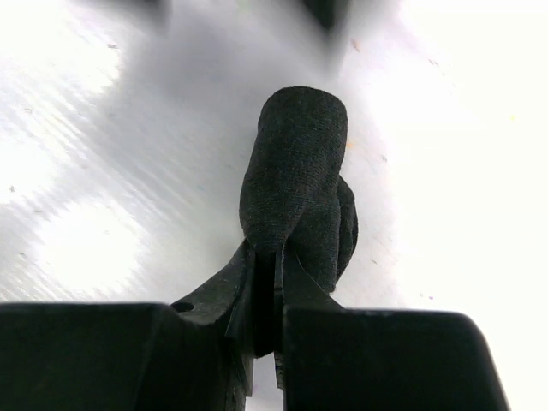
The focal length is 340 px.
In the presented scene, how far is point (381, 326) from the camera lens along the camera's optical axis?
0.033m

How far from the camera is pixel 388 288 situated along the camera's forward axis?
18.1 cm

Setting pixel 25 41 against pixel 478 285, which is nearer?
pixel 25 41

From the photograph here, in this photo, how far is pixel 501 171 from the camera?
0.197 m

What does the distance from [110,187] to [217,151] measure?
5.3cm

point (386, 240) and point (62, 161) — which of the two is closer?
point (62, 161)

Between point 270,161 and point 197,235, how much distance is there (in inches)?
2.27

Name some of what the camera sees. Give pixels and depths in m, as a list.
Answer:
- black sock (295, 184): 0.131 m
- white table (445, 171): 0.191 m

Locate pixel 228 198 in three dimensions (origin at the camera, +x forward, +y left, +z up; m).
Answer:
(0.167, 0.026, 0.003)

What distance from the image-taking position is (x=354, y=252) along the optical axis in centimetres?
17.9

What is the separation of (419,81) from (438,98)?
0.57 inches

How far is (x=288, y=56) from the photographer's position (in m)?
0.176

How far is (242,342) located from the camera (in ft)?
0.224

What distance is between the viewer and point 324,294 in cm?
8.5

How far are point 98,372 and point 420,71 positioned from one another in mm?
207

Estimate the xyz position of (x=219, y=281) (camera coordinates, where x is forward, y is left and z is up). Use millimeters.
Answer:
(94, 17, -22)

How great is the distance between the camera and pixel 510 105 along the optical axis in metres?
0.201

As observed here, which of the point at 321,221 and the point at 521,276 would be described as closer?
the point at 321,221
